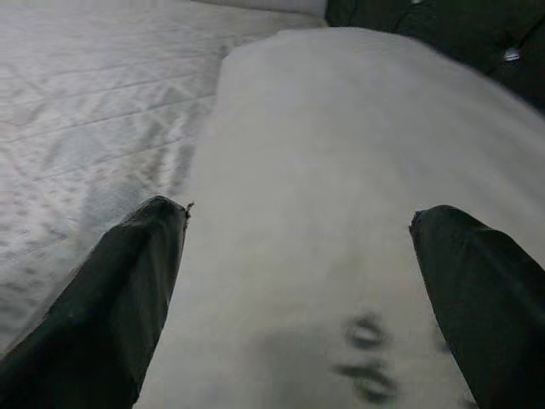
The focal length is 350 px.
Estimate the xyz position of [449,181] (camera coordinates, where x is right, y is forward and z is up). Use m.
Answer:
(0.092, 0.181, 0.010)

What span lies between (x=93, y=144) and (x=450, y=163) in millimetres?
430

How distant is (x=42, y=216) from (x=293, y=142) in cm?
28.1

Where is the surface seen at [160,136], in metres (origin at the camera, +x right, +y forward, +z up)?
(-0.160, 0.494, 0.093)

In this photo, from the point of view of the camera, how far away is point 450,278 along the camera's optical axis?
0.083m

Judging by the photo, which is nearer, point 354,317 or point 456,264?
point 456,264

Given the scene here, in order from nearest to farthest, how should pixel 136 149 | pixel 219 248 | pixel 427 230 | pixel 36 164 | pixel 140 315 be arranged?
pixel 140 315 < pixel 427 230 < pixel 219 248 < pixel 36 164 < pixel 136 149

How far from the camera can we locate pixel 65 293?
5.8 cm

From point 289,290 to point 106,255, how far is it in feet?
0.320

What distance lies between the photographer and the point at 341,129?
223 millimetres

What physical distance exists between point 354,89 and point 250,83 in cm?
10.9

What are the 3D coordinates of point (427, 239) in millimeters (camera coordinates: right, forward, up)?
(43, 96, -10)

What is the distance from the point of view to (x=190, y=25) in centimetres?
96.6

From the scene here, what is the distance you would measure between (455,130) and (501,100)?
0.094 m

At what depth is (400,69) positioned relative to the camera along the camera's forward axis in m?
0.291

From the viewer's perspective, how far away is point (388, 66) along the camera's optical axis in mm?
296

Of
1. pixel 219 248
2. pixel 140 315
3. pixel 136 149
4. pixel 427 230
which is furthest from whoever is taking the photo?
pixel 136 149

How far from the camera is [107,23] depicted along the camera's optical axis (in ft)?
2.900

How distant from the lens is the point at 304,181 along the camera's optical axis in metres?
0.191

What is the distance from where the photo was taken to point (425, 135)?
0.698 ft

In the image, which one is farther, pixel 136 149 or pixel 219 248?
pixel 136 149

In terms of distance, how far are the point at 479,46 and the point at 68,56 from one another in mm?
709

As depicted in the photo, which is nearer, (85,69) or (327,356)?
(327,356)
